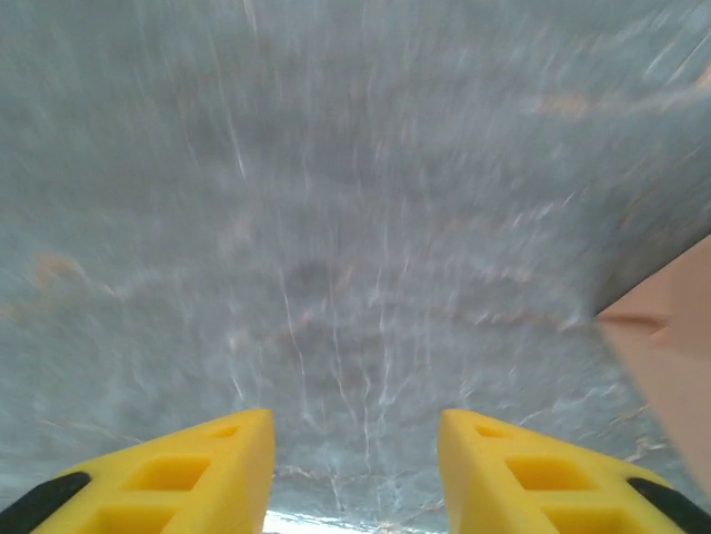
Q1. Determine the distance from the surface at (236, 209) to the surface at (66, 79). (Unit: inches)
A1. Around 3.6 inches.

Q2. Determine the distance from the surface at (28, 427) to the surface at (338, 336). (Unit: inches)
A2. Around 5.2 inches.

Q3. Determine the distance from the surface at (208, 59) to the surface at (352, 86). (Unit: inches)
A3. Around 2.5 inches.

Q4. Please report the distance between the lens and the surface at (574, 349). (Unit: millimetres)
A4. Somewhere near 200 millimetres.

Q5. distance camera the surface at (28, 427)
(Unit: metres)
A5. I'd estimate 0.177 metres.

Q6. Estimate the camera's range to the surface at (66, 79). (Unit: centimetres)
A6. Roughly 18.5 centimetres from the viewpoint.

